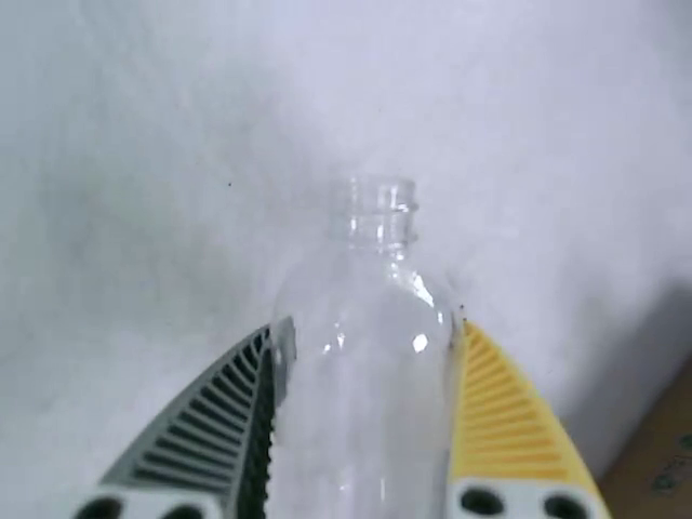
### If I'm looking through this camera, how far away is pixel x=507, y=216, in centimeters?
The depth is 19.5 cm.

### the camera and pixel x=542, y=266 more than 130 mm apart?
yes

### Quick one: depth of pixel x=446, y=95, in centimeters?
Pixel x=446, y=95 sits about 19.4 cm away.

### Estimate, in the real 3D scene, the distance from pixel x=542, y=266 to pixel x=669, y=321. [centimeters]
It's about 6.9 cm.

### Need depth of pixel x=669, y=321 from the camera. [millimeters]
I'd estimate 214 mm.

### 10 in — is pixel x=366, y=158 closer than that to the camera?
yes

